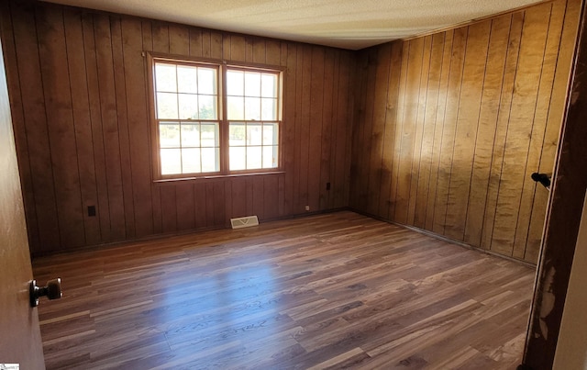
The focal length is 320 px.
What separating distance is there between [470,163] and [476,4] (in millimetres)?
1644

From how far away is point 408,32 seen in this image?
4.02 meters

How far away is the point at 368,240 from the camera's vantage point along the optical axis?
404 cm

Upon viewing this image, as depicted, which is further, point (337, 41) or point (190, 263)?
point (337, 41)

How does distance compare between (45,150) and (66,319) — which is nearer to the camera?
(66,319)

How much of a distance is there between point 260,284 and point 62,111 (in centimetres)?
271

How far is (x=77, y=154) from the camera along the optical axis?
3.48m

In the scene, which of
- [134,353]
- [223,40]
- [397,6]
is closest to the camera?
[134,353]

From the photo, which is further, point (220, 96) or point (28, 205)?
point (220, 96)

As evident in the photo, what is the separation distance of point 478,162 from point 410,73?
4.86 ft

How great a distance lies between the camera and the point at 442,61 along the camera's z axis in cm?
391

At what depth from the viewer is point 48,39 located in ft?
10.5

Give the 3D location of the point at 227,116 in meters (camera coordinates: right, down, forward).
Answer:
(-0.86, -0.89, 4.20)

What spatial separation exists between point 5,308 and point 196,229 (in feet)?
11.8

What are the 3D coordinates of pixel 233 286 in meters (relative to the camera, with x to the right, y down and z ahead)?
(-0.52, 0.88, 2.80)

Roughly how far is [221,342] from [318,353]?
625mm

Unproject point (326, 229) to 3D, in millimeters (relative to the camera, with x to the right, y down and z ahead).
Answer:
(457, 614, 4418)

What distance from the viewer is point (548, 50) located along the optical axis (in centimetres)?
301

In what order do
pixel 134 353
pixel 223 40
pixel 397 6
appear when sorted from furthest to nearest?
pixel 223 40, pixel 397 6, pixel 134 353

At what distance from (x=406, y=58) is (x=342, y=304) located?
337cm

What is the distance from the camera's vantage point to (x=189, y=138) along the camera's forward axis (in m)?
4.05

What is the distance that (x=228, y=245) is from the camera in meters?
3.77

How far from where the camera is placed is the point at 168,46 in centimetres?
373
